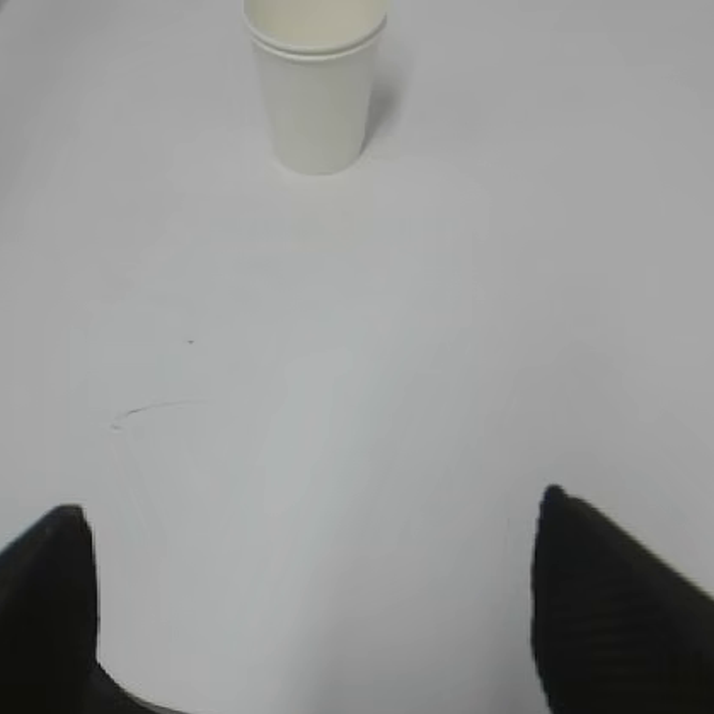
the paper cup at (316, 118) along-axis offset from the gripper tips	0.36 m
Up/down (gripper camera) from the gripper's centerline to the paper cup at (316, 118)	up
